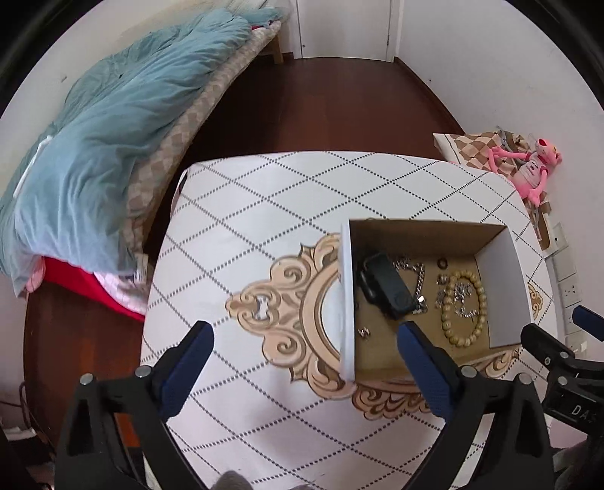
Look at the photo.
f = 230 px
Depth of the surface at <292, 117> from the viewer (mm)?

1086

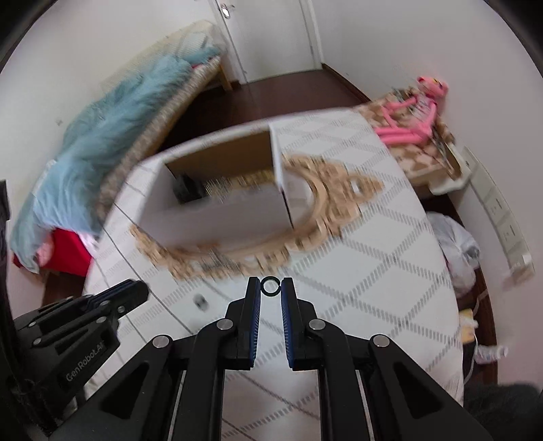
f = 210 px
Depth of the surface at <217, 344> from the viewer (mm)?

61

